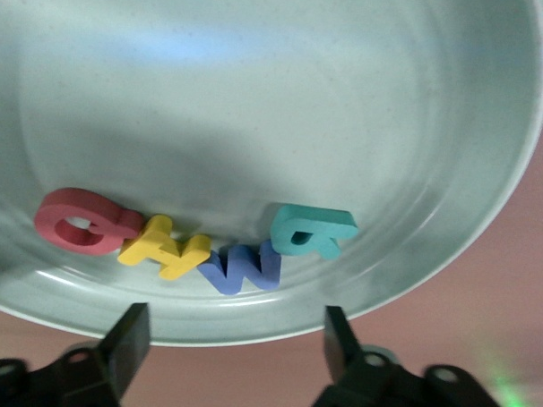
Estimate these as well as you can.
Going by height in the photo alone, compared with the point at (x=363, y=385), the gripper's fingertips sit higher.
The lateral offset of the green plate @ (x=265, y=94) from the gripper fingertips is 1.2 cm right.
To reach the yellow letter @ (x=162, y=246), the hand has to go left.
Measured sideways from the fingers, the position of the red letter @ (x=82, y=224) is 6.1 cm left.
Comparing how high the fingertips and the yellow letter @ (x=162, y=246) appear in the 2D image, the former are lower.
